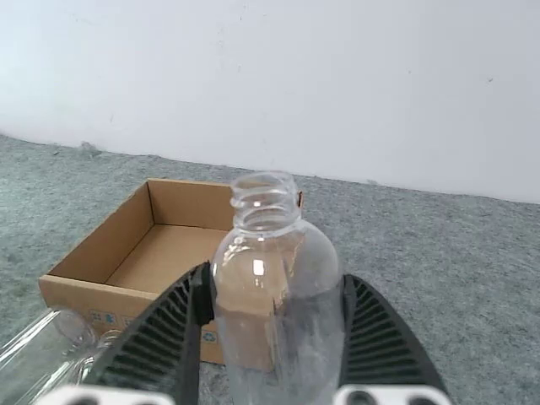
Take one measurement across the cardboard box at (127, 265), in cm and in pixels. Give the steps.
True span ≈ 15.1 cm
Edge pixels: (78, 311), (217, 184)
Apparent span = sqrt((217 - 78)^2 + (311 - 184)^2) = 188 px
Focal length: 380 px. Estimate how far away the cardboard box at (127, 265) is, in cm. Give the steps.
Distance from the camera = focal length * true span / apparent span = 380 * 15.1 / 188 = 30.5 cm
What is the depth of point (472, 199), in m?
0.400
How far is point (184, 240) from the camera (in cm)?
34.9
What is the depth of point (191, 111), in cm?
47.0
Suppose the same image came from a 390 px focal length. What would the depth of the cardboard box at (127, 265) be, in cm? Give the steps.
Distance from the camera = focal length * true span / apparent span = 390 * 15.1 / 188 = 31.3 cm
